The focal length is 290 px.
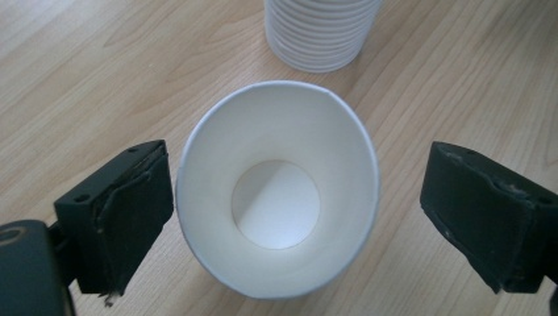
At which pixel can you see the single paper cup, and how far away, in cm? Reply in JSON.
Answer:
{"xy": [277, 198], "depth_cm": 17.5}

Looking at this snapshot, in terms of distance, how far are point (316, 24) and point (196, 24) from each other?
101mm

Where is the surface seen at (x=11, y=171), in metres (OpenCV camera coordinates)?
(-0.168, 0.008, 0.177)

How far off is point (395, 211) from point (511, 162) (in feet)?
0.281

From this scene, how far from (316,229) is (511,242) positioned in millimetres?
109

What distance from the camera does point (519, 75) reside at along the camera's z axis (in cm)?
20.2

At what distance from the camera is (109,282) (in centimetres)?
6.6

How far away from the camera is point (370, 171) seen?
10.2cm

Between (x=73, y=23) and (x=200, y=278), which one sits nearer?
(x=200, y=278)

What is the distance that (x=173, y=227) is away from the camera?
0.170 metres

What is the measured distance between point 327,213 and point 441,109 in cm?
11.0

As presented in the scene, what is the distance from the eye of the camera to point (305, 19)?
0.504ft

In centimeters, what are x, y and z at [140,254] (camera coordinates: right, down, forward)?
(-3.8, 2.6, 7.7)

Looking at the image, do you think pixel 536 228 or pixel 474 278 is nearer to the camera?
pixel 536 228

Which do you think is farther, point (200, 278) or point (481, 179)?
point (200, 278)

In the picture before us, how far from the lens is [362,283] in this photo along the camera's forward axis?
0.535 feet

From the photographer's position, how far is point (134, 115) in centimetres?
18.9

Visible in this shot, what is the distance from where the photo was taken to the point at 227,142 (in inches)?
5.13
